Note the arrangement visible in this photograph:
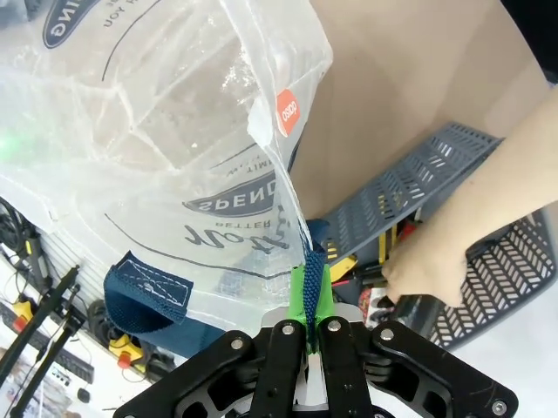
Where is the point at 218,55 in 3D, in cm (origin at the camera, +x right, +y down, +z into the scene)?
(-7.0, -18.2, 32.7)

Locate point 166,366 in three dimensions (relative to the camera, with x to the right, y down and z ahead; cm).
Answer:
(-33.5, 44.7, 82.0)

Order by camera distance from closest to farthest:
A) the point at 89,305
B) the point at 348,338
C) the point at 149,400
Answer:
1. the point at 149,400
2. the point at 348,338
3. the point at 89,305

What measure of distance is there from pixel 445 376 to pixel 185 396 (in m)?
0.079

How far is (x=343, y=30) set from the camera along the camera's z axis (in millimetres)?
313

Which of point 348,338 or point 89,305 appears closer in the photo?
point 348,338

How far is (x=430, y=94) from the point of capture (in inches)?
13.23

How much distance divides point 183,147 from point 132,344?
0.633 metres

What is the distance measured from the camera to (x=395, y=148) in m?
0.373

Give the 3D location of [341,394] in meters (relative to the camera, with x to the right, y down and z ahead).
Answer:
(0.017, 0.050, 0.077)

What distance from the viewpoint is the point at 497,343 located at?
536mm

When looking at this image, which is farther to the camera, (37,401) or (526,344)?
(37,401)

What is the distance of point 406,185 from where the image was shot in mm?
307

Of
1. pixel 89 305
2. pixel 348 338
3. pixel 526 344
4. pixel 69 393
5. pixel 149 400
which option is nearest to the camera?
pixel 149 400

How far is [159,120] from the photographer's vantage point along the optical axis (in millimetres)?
366

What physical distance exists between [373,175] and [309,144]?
9.1 centimetres

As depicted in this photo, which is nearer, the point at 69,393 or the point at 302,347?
the point at 302,347

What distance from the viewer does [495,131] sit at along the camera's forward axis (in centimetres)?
34.4

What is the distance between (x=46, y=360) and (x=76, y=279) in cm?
26.1

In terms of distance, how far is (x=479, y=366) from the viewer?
579 millimetres

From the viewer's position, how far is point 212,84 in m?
0.344

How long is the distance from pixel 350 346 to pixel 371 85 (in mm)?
324

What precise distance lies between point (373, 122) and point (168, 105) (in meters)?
0.250
